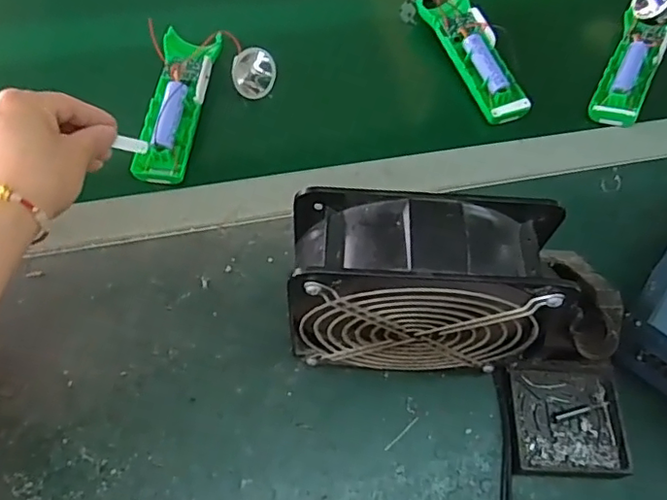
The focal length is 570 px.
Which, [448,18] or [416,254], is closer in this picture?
[416,254]

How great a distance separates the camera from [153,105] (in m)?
0.475

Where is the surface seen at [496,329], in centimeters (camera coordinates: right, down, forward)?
(9.5, 4.6, 32.9)

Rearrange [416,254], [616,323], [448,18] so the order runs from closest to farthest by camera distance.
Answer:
[416,254], [616,323], [448,18]

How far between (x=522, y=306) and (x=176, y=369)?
236mm

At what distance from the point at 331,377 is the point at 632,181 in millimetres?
289

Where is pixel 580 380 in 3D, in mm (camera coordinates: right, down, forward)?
(170, 89, 393)

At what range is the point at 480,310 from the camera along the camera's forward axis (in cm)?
30.4

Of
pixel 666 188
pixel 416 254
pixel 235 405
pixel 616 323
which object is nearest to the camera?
pixel 416 254

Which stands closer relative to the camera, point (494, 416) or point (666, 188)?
point (494, 416)

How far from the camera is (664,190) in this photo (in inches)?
17.55

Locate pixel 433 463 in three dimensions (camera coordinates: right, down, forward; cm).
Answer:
(6.6, 14.0, 37.6)

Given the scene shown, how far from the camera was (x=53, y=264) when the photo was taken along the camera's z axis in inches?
16.72

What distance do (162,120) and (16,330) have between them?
189 millimetres

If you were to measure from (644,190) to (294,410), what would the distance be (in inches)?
12.68

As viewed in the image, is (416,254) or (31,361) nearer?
(416,254)

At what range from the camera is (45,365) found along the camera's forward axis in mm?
391

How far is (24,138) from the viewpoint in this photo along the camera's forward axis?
1.072 feet

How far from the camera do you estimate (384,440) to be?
38.0 cm

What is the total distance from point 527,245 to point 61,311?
0.318 meters

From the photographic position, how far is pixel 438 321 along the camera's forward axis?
0.319 meters

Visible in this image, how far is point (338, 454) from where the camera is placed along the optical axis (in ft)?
1.236

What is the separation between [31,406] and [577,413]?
36.2 centimetres
